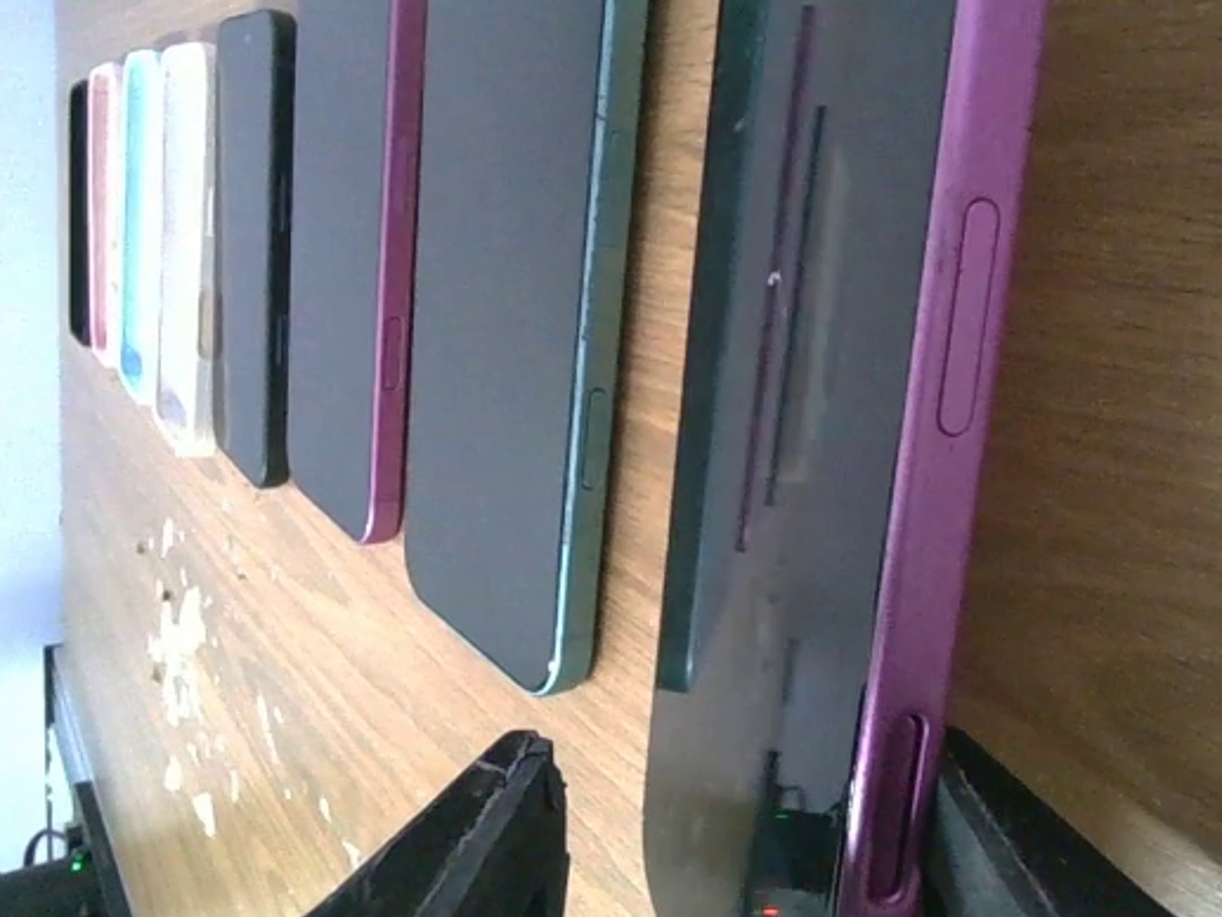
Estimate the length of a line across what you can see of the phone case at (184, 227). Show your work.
Real size ~ 15.6 cm
Edge pixels: (184, 43), (184, 454)
Size in pixels = 454 - 43 = 411 px
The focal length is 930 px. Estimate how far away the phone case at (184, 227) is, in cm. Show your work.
Distance = focal length * real size / size in pixels = 930 * 15.6 / 411 = 35.3 cm
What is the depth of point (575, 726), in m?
0.175
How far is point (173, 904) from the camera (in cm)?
47.6
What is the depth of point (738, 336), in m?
0.115
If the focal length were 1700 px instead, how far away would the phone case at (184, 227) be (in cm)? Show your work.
Distance = focal length * real size / size in pixels = 1700 * 15.6 / 411 = 64.5 cm
